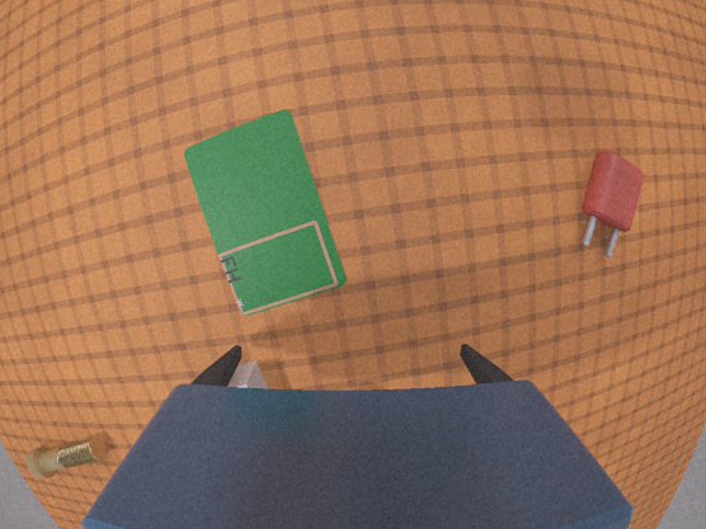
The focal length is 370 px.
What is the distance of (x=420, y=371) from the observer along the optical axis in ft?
0.599

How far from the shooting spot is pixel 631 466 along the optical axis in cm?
21.8

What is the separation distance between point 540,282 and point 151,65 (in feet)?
0.749

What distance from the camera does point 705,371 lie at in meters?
0.203

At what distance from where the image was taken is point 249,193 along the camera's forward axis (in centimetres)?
15.9

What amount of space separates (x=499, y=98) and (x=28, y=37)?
27.8cm

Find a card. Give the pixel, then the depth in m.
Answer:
[264, 213], 0.162 m

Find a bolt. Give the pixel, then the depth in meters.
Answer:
(65, 457), 0.169 meters

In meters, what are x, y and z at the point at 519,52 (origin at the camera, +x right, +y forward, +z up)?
(0.085, 0.151, 0.107)

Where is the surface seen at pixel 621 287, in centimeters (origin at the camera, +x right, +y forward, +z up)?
(16.3, 18.0, -1.3)

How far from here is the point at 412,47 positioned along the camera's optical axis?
149 mm

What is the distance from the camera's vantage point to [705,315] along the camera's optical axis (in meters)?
0.191

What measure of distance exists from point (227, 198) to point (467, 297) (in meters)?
0.125

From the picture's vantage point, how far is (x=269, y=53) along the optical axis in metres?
0.147

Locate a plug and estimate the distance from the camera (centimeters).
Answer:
[611, 195], 14.9 centimeters

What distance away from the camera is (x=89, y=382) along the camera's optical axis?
17.7 cm

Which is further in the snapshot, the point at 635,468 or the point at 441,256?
the point at 635,468

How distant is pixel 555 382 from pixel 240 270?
0.190m
